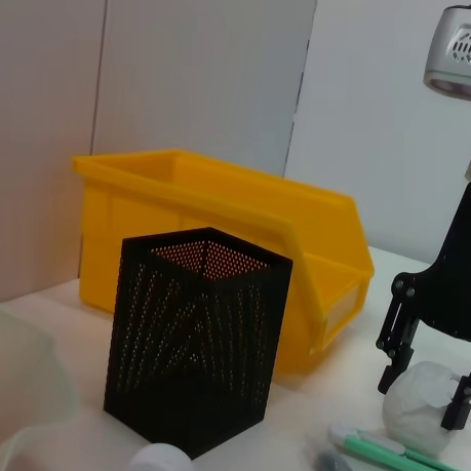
Operator: Wider than 3 cm? I mean the ball. (yes/no)
Robot: yes
